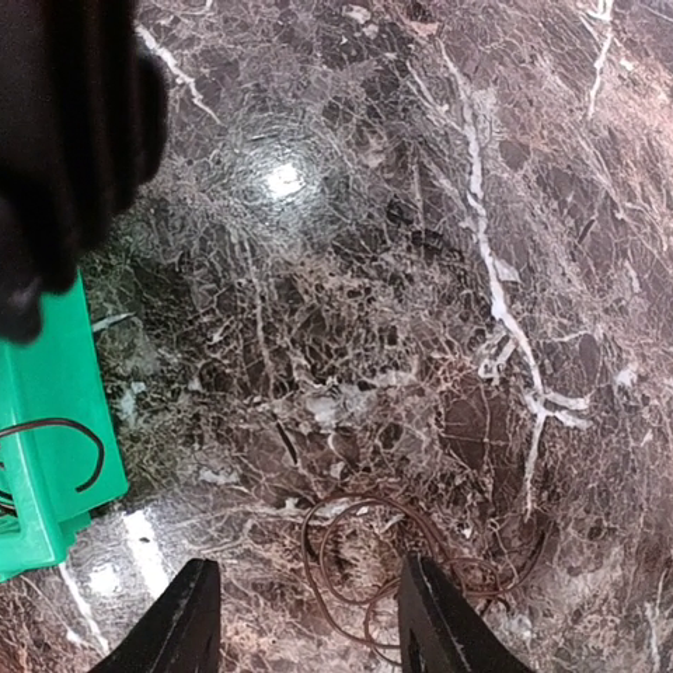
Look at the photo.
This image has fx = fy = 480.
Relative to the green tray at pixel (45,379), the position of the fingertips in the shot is lower.
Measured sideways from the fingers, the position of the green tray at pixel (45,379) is 8 cm left.
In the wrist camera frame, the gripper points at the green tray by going up.
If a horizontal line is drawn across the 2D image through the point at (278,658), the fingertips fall above it.
